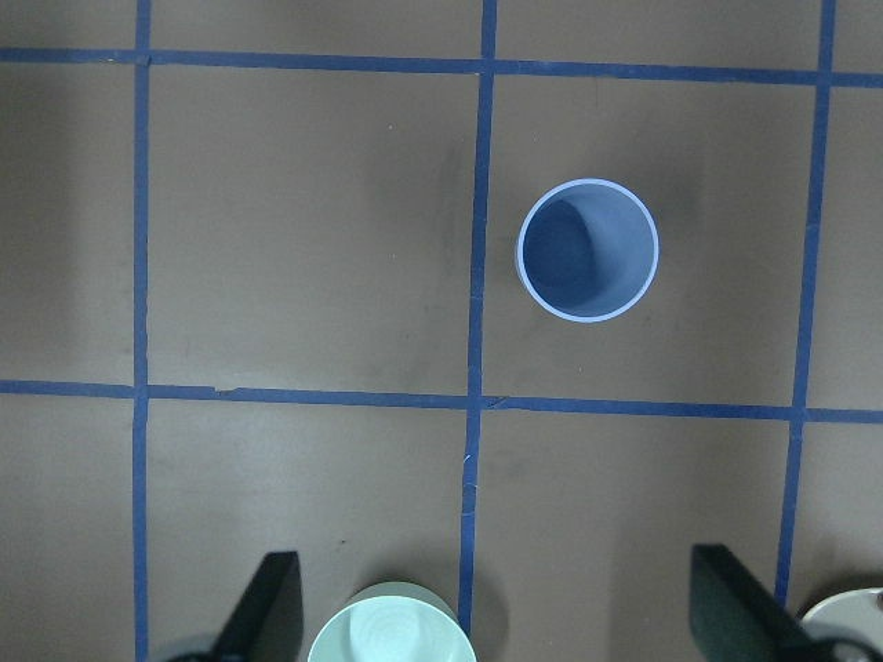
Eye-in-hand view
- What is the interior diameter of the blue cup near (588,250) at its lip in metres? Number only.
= 0.073
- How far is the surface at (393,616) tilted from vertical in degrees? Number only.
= 86
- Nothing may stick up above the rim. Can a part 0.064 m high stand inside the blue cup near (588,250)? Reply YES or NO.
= YES
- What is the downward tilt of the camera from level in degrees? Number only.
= 84
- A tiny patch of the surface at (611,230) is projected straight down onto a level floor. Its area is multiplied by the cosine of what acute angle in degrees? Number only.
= 84
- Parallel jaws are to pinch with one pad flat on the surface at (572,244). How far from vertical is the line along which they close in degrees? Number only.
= 8
